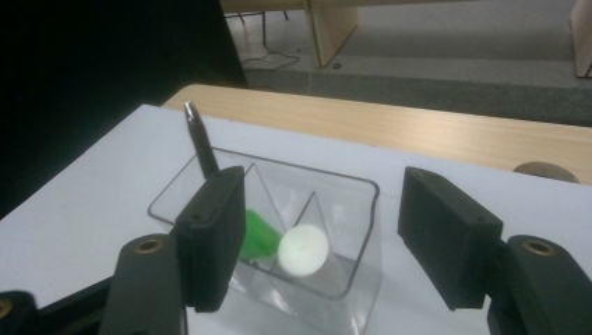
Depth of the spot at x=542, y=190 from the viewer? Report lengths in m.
~0.248 metres
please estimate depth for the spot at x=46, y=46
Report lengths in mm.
~922 millimetres
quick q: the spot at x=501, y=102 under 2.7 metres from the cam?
yes
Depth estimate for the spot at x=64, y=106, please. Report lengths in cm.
~98.3 centimetres
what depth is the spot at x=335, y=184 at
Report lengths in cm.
~17.5 centimetres
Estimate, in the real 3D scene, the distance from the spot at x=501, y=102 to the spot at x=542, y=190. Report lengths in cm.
~128.7 centimetres
